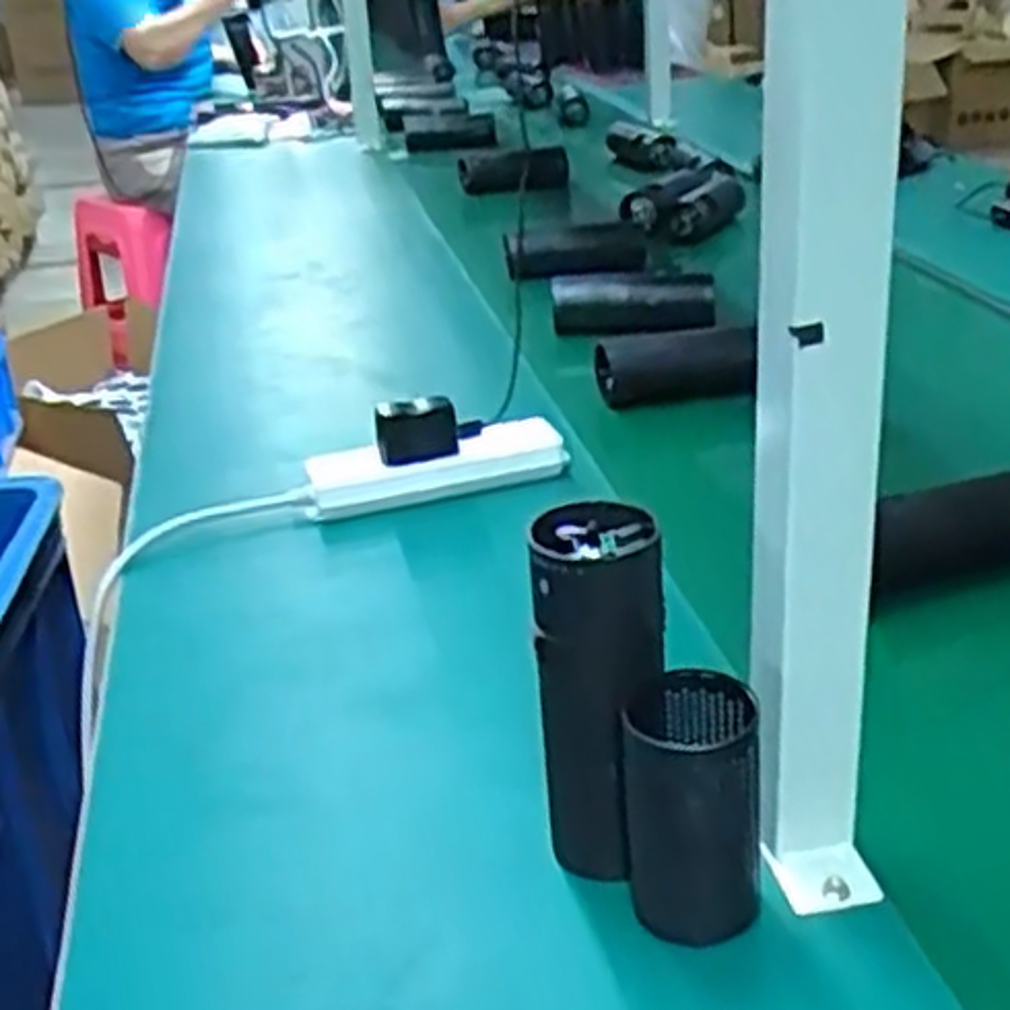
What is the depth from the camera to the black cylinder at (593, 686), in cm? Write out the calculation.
Opposite edges: (590, 500), (615, 880)
True span parallel to the image plane: about 16.4 cm
Span in the image = sqrt((615 - 590)^2 + (880 - 500)^2) = 381 px
Focal length: about 1300 px
Depth = focal length * true span / span in the image = 1300 * 16.4 / 381 = 56.0 cm
